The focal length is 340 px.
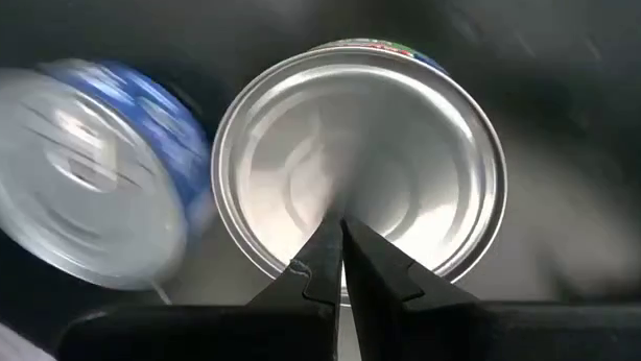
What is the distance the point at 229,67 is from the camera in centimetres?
10.6

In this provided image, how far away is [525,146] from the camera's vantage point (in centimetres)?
10.8

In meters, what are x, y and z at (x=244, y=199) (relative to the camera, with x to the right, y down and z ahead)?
(-0.026, 0.007, 0.116)

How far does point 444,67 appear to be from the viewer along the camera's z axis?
0.100m

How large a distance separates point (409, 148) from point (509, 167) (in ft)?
0.120

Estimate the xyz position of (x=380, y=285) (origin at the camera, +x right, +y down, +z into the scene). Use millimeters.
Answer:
(12, 21, 68)

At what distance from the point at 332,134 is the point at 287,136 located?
0.046 ft

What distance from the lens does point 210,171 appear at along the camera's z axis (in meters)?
0.123

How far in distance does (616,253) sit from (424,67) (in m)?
0.101

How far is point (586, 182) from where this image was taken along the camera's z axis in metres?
0.112

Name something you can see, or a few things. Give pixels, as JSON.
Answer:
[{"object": "blurred blue tin", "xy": [89, 179]}]

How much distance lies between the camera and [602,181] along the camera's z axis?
111 mm

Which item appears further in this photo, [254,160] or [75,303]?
[75,303]

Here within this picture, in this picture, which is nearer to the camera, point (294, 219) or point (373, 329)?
point (373, 329)

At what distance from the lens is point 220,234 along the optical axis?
14.2 cm

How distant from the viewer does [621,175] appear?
0.110m

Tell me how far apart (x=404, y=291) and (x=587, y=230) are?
0.097 meters

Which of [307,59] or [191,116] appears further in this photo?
[191,116]
